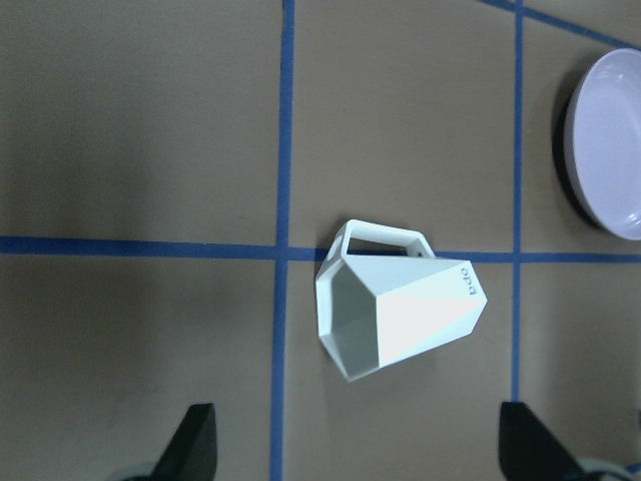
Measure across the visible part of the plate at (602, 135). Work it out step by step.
True span ≈ 18.7 cm
Edges: (602, 57), (602, 225)
Apparent span = 225 − 57 = 168 px
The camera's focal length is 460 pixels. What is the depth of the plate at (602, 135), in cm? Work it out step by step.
Distance = focal length × true span / apparent span = 460 × 18.7 / 168 = 51.2 cm
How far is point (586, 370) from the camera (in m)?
0.540
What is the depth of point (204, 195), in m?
0.324
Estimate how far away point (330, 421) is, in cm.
36.5
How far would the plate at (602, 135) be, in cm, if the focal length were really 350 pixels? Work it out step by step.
Distance = focal length × true span / apparent span = 350 × 18.7 / 168 = 39.0 cm
